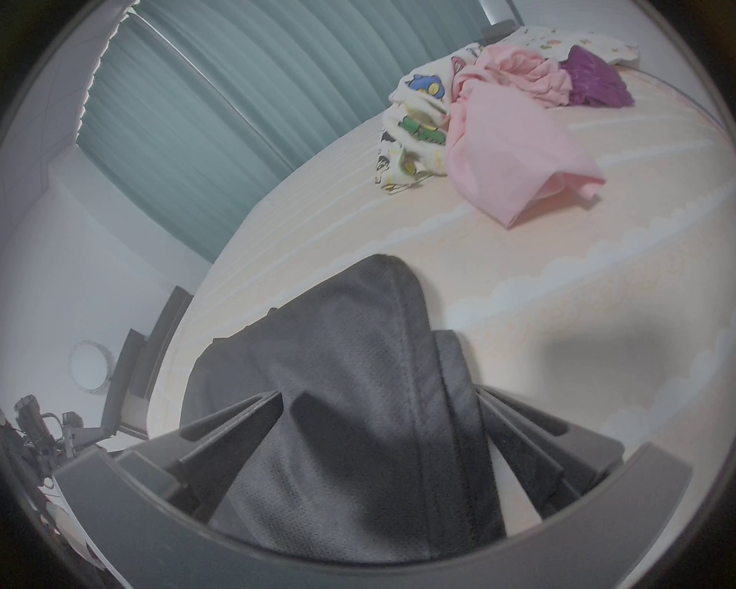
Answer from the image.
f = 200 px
### Point [286, 385] from point [549, 261], distance? Give it in centimeters. Digits only.
15.9

### Quick one: depth of point [286, 385]? Give it in centimeters. Digits only.
10.5

### How far back from the lens is point [326, 444]? Give it in centimeters. Digits only.
7.6

